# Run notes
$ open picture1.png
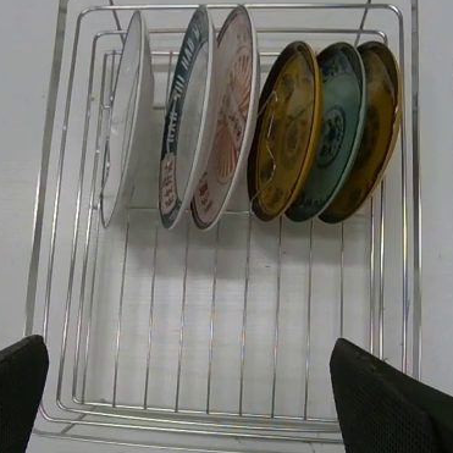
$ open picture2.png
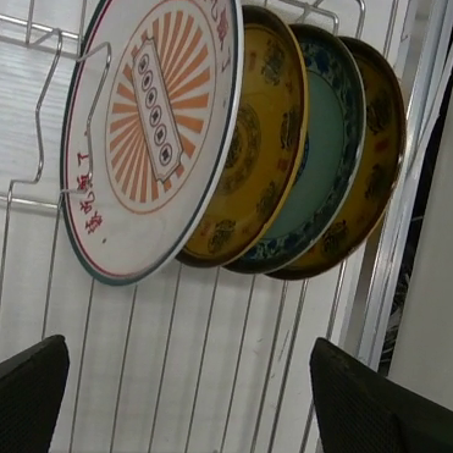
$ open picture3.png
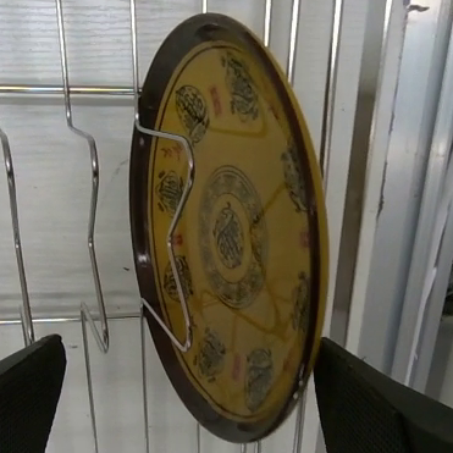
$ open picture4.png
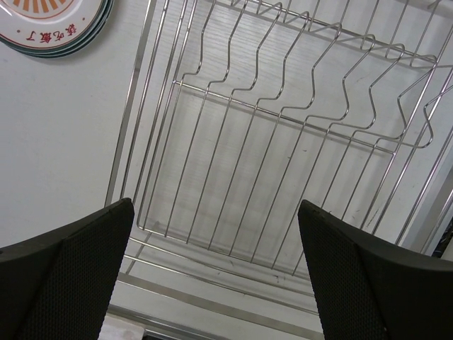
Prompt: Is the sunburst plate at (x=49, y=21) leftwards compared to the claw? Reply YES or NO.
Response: YES

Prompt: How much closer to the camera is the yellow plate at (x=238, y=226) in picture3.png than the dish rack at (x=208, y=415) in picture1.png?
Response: 12.0 inches

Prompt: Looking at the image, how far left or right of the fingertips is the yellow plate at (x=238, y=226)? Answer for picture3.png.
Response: 0.6 inches to the right

